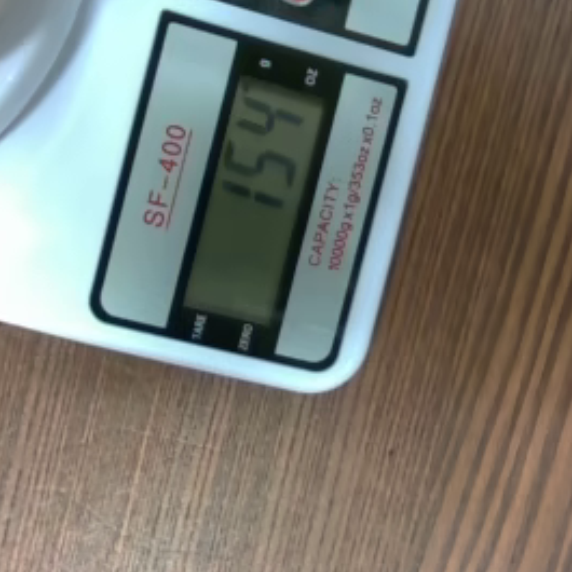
If a pan meant to centre the scale at (130,195) went the wrong way, which edge of the view would the scale at (130,195) drift toward, right or left?
left

If an object at the centre and the scale at (130,195) were listed from right to left, would the scale at (130,195) be listed after or before the centre object?
after

